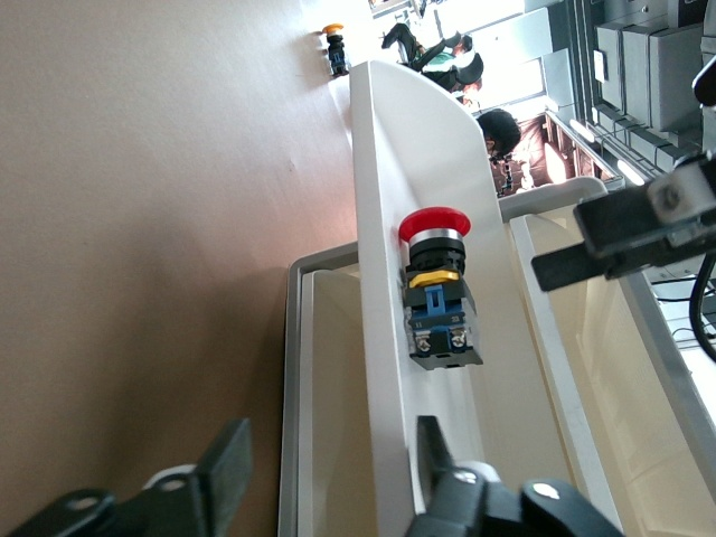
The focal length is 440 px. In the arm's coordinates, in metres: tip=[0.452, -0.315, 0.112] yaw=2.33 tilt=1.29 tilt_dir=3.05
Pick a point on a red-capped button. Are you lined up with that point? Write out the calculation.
Red-capped button: pixel (426, 218)
Going straight down, the gripper lands at: (99, 463)
Offset right in the picture ~ 0.014 m
Offset up in the picture ~ 0.106 m
Picture right, in the arm's axes = (cos(yaw), sin(yaw)) = (cos(2.33), sin(2.33)) = (-0.688, 0.725)
Picture up, in the arm's axes = (-sin(yaw), cos(yaw)) = (-0.725, -0.688)
Move = offset right * picture right + offset up * picture up = 0.014 * (-0.688, 0.725) + 0.106 * (-0.725, -0.688) = (-0.086, -0.063) m
New position = tip + move = (0.452, -0.315) + (-0.086, -0.063) = (0.366, -0.378) m
Distance to move = sqrt((-0.086)**2 + (-0.063)**2) = 0.107 m
Lined up (within 0.02 m)? 0.107 >= 0.02, so no
